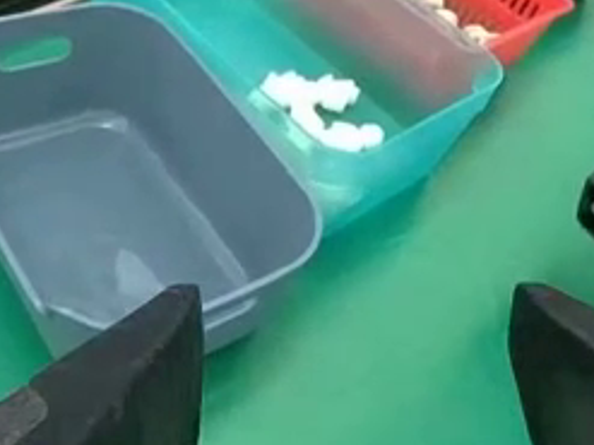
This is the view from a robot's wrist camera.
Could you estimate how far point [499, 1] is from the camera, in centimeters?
48.0 centimeters

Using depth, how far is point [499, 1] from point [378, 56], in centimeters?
10.7 centimeters

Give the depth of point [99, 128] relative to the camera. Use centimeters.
35.9 centimeters

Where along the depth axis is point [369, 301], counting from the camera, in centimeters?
34.5 centimeters

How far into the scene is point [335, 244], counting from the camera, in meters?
0.363 meters

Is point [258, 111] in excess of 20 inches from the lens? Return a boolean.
false

